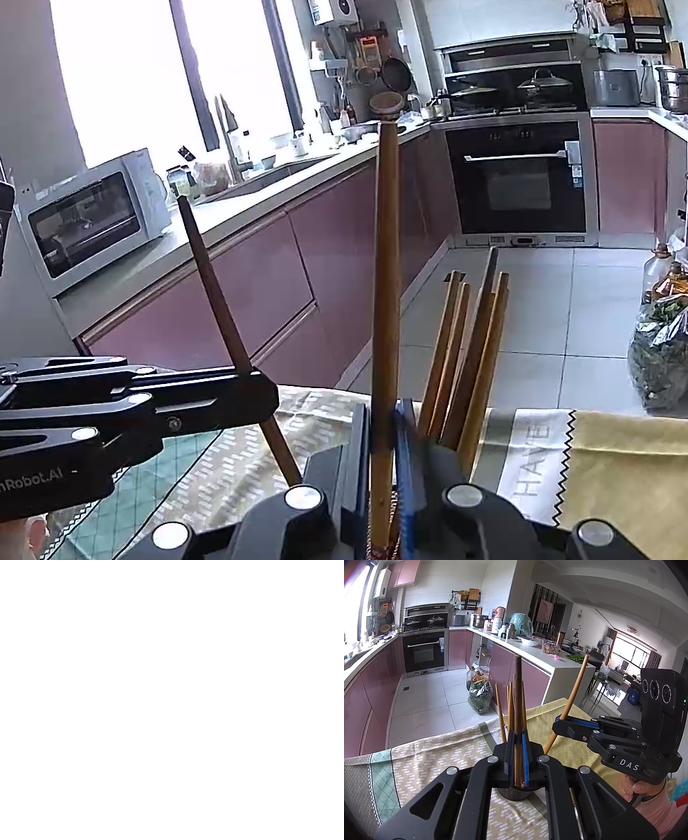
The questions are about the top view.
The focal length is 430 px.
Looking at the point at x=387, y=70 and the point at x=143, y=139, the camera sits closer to the point at x=143, y=139.
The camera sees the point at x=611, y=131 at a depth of 1.81 metres.
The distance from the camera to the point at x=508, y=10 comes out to 2.19 metres.
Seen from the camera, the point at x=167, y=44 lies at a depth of 1.62 metres.
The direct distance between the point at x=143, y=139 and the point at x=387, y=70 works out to 1.80 metres.
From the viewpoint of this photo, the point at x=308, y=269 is 1.39 metres away.
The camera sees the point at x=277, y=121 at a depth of 2.35 metres.
